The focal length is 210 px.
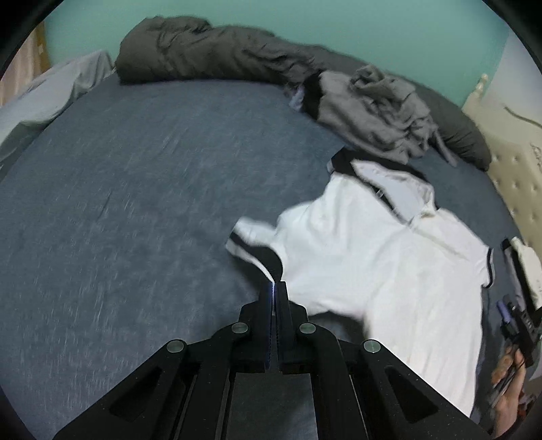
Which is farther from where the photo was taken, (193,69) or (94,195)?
(193,69)

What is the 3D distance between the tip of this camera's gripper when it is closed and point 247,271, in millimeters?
92

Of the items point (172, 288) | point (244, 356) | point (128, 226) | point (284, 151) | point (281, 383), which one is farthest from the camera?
point (284, 151)

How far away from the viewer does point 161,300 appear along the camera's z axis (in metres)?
0.181

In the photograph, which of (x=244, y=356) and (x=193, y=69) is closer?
(x=244, y=356)

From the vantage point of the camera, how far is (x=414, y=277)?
0.250 m

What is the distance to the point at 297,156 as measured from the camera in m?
0.348

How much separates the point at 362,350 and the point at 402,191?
41.3cm

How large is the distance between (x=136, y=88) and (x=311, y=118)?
55.3 centimetres

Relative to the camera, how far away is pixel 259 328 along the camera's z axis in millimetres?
80

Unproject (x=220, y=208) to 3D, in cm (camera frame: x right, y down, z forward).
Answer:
(-6.5, -2.7, 25.9)

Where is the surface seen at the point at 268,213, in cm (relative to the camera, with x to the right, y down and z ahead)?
(-0.3, -2.0, 26.8)

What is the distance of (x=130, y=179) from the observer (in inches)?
10.12

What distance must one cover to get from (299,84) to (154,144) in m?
0.439

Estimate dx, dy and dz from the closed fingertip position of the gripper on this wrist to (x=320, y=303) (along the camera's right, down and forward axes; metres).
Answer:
(0.050, 0.041, 0.070)

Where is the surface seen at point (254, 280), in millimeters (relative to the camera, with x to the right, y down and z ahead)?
(-18, 54, 215)

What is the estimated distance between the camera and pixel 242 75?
0.499 metres

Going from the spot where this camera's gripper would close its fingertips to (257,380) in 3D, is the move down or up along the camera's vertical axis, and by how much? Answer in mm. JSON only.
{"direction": "down", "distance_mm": 110}

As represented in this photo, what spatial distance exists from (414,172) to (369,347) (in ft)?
1.557

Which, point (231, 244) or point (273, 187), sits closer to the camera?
point (231, 244)

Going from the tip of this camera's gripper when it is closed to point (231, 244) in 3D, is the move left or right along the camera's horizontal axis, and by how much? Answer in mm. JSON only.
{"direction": "left", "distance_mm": 43}

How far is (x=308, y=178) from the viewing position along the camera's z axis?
0.321m

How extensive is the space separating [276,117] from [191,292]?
0.397m

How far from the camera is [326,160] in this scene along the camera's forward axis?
36.0 cm

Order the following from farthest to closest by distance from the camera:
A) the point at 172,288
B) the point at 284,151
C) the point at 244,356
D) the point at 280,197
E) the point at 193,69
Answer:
the point at 193,69
the point at 284,151
the point at 280,197
the point at 172,288
the point at 244,356

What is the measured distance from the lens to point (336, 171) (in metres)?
0.333

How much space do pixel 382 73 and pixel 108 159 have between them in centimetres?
62.1
